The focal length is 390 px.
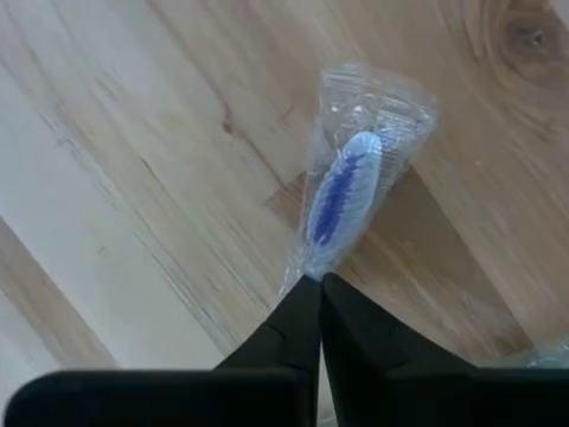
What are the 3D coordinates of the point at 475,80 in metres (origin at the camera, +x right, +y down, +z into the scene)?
(0.046, -0.032, 0.092)

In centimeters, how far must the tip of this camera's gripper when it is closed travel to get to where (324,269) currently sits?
0.5

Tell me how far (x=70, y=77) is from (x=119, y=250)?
2.29 inches

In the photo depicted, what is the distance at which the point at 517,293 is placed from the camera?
0.336 ft

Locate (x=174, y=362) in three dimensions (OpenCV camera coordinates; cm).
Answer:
(-4.1, 5.5, 14.2)

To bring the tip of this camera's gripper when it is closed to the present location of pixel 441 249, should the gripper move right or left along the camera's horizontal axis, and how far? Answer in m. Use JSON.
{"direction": "right", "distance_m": 0.032}

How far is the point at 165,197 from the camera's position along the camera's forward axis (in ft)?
0.41

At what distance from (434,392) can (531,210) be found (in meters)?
0.07

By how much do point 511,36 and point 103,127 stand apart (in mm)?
116

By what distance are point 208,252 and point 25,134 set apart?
7.5 centimetres

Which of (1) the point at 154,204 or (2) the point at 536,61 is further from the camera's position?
(1) the point at 154,204

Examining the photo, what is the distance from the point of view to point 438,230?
4.07 inches

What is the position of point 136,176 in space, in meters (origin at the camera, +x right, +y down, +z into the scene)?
(-0.048, -0.012, 0.124)

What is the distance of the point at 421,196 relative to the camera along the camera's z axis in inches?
4.03

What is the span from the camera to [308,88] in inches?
4.03

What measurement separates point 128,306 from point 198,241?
42mm

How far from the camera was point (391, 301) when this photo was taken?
0.11 meters

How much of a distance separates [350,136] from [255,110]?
0.091ft

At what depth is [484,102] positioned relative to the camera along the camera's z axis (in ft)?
0.30

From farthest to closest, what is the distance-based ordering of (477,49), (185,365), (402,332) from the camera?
1. (185,365)
2. (477,49)
3. (402,332)

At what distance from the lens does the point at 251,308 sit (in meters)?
0.13

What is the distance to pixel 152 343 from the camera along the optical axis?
0.466 ft

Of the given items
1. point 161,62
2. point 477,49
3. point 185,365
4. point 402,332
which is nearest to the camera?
point 402,332

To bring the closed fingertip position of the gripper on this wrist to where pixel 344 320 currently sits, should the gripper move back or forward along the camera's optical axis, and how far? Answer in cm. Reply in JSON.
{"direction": "back", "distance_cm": 3.3}

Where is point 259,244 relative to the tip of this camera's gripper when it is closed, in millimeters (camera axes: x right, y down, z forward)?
(-19, -10, 10)

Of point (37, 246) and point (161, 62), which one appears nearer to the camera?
point (161, 62)

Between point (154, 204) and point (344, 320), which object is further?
point (154, 204)
